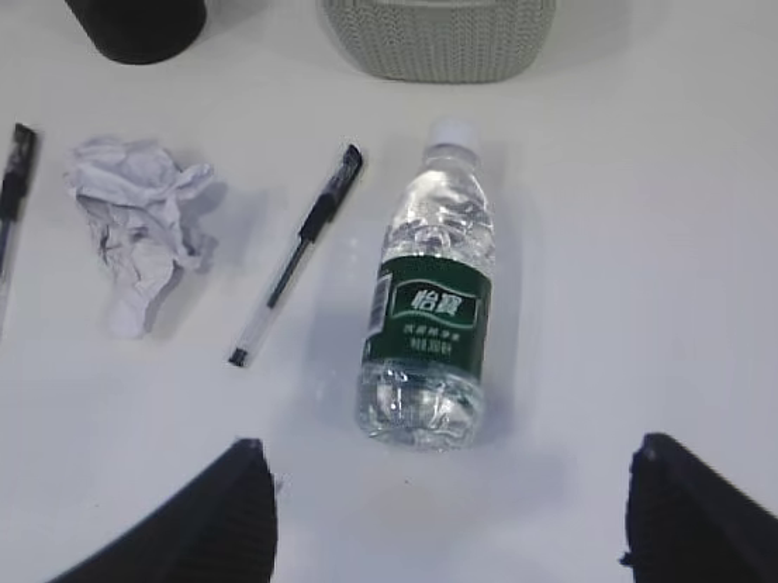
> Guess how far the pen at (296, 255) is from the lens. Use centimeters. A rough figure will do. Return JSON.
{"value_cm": 40}
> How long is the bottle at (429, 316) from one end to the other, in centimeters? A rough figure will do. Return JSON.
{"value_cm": 17}
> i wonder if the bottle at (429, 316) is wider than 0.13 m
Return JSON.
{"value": false}
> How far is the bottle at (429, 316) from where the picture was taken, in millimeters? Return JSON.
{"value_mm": 324}
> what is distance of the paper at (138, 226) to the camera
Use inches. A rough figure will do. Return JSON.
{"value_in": 14}
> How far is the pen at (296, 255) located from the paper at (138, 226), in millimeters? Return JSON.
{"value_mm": 83}
